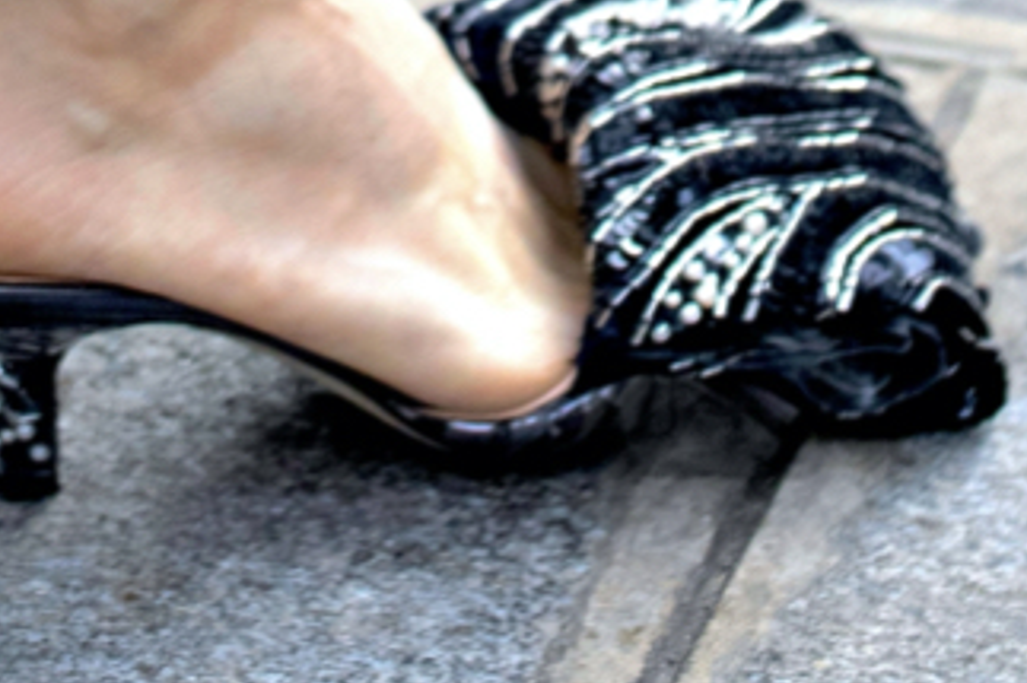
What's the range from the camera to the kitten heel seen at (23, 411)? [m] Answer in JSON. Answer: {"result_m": 1.084}
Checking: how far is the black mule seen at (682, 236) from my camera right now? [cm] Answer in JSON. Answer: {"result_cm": 108.5}
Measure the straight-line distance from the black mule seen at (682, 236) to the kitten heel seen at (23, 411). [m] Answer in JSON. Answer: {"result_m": 0.140}
